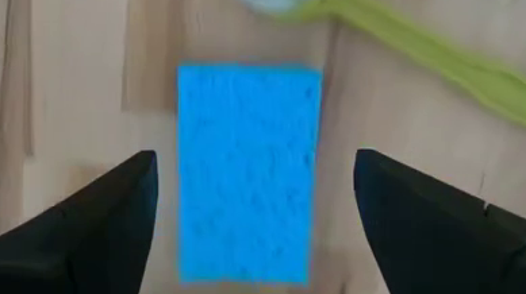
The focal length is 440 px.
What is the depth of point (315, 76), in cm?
18.9
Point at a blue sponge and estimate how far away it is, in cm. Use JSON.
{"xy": [248, 105], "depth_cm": 19.2}
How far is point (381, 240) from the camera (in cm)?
9.3
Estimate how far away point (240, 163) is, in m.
0.198
